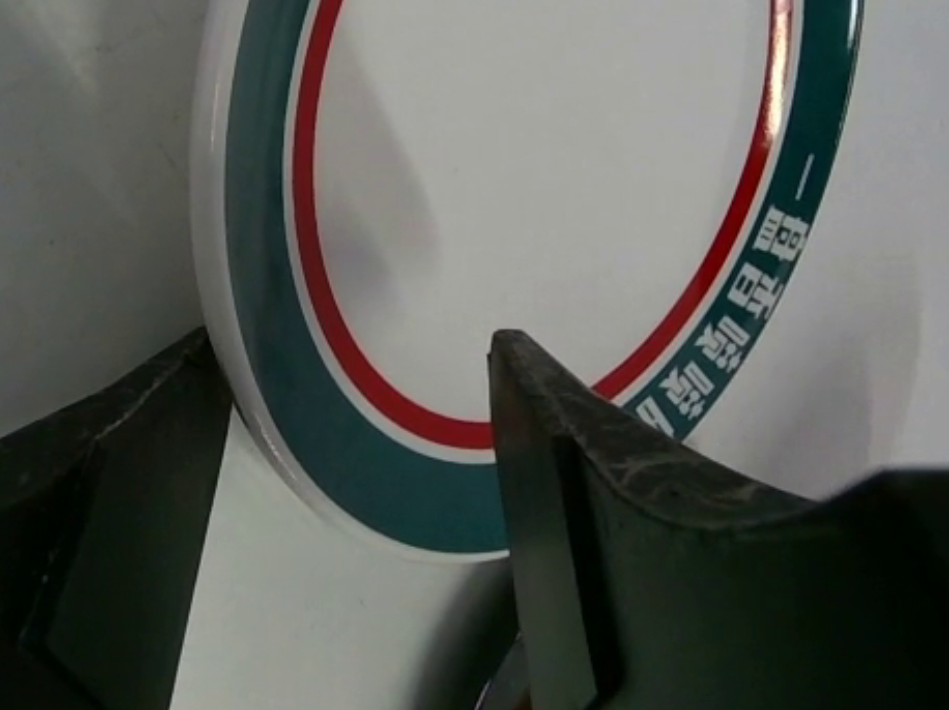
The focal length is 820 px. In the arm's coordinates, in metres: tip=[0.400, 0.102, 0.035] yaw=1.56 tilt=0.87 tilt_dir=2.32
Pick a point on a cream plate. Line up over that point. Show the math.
Cream plate: pixel (535, 23)
Going straight down, the gripper lands at: (332, 333)
Gap right in the picture ≈ 0.057 m
Gap up in the picture ≈ 0.055 m
Picture right, in the arm's axes = (cos(yaw), sin(yaw)) = (cos(1.56), sin(1.56)) = (0.011, 1.000)
Picture up, in the arm's axes = (-sin(yaw), cos(yaw)) = (-1.000, 0.011)
Move = gap right · picture right + gap up · picture up = 0.057 · (0.011, 1.000) + 0.055 · (-1.000, 0.011) = (-0.054, 0.058) m
Goal = tip + move = (0.400, 0.102) + (-0.054, 0.058) = (0.346, 0.160) m
Length of the move = √((-0.054)² + 0.058²) = 0.079 m
Lined up to begin with (within 0.02 m)? 0.079 ≥ 0.02, so no
